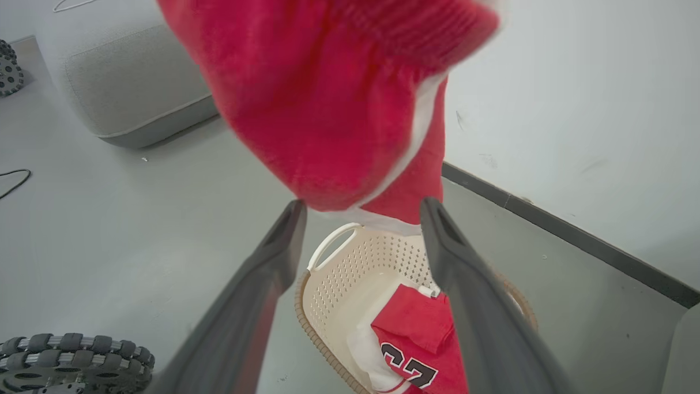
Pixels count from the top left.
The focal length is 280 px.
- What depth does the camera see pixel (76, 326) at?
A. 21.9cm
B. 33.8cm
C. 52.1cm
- C
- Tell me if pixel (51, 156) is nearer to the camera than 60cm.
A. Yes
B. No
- B
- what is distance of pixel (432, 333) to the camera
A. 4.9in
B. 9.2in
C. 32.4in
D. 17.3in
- D
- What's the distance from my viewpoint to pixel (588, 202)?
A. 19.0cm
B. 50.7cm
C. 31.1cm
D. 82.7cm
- B
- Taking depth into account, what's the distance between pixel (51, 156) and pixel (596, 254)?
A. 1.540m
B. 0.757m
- A
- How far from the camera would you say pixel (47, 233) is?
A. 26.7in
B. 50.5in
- A
